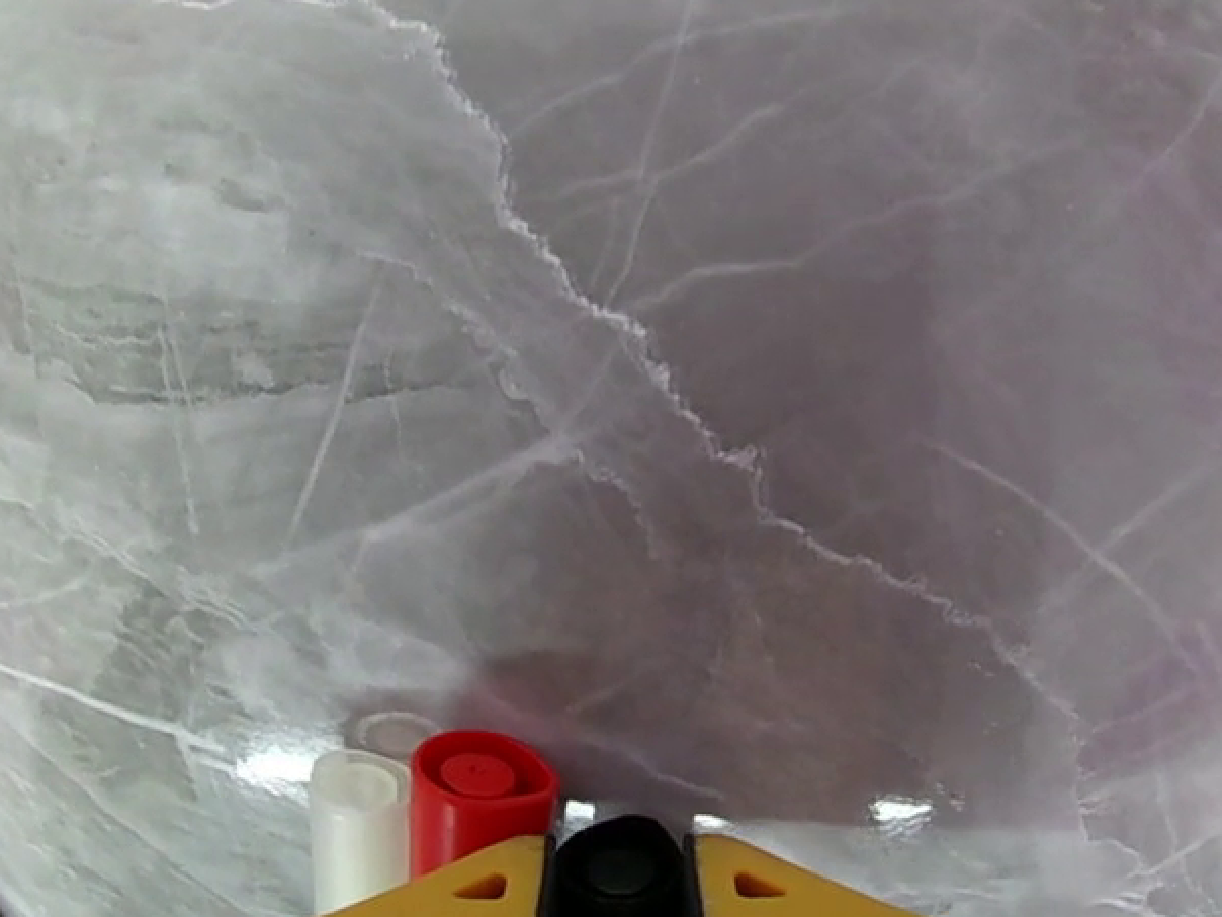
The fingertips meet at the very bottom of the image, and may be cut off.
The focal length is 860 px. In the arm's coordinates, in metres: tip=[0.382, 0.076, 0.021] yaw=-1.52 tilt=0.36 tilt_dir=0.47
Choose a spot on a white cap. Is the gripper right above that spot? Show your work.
White cap: pixel (355, 824)
Where the gripper would land: (634, 871)
Offset right in the image: about -0.038 m
Offset up in the image: about -0.002 m
Image right, in the arm's axes = (cos(yaw), sin(yaw)) = (cos(-1.52), sin(-1.52)) = (0.051, -0.999)
Image up, in the arm's axes = (-sin(yaw), cos(yaw)) = (0.999, 0.051)
Move = offset right * image right + offset up * image up = -0.038 * (0.051, -0.999) + (-0.002) * (0.999, 0.051) = (-0.004, 0.038) m
New position = tip + move = (0.382, 0.076) + (-0.004, 0.038) = (0.378, 0.114) m
Length of the move = sqrt((-0.004)^2 + 0.038^2) = 0.038 m
Lined up (within 0.02 m)? 0.038 >= 0.02, so no
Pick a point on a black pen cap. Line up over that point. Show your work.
Black pen cap: pixel (618, 893)
Where the gripper would land: (634, 871)
Offset right in the image: about -0.001 m
Offset up in the image: about 0.003 m
Image right, in the arm's axes = (cos(yaw), sin(yaw)) = (cos(-1.52), sin(-1.52)) = (0.051, -0.999)
Image up, in the arm's axes = (-sin(yaw), cos(yaw)) = (0.999, 0.051)
Move = offset right * image right + offset up * image up = -0.001 * (0.051, -0.999) + 0.003 * (0.999, 0.051) = (0.003, 0.001) m
New position = tip + move = (0.382, 0.076) + (0.003, 0.001) = (0.385, 0.077) m
Length of the move = sqrt(0.003^2 + 0.001^2) = 0.003 m
Lined up before the move (within 0.02 m)? 0.003 < 0.02, so yes
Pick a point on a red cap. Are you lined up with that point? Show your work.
Red cap: pixel (480, 804)
Where the gripper would land: (634, 871)
Offset right in the image: about -0.018 m
Offset up in the image: about 0.009 m
Image right, in the arm's axes = (cos(yaw), sin(yaw)) = (cos(-1.52), sin(-1.52)) = (0.051, -0.999)
Image up, in the arm's axes = (-sin(yaw), cos(yaw)) = (0.999, 0.051)
Move = offset right * image right + offset up * image up = -0.018 * (0.051, -0.999) + 0.009 * (0.999, 0.051) = (0.008, 0.018) m
New position = tip + move = (0.382, 0.076) + (0.008, 0.018) = (0.390, 0.094) m
Length of the move = sqrt(0.008^2 + 0.018^2) = 0.01970 m
Lined up (within 0.02 m)? 0.01970 < 0.02, so yes
